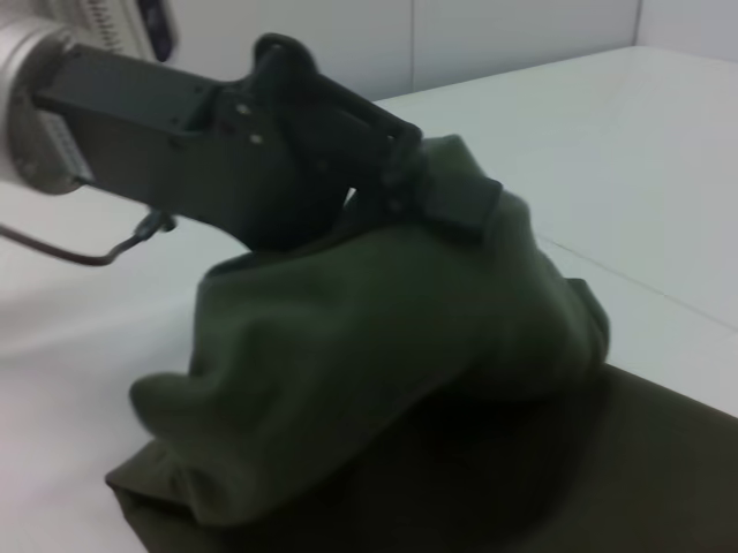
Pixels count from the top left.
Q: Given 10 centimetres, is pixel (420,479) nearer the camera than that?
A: No
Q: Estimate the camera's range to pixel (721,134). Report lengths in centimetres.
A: 71.7 centimetres
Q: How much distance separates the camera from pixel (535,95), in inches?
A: 34.5 inches
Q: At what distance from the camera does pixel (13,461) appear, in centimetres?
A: 33.1 centimetres
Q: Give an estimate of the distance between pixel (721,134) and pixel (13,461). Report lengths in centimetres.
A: 68.9 centimetres
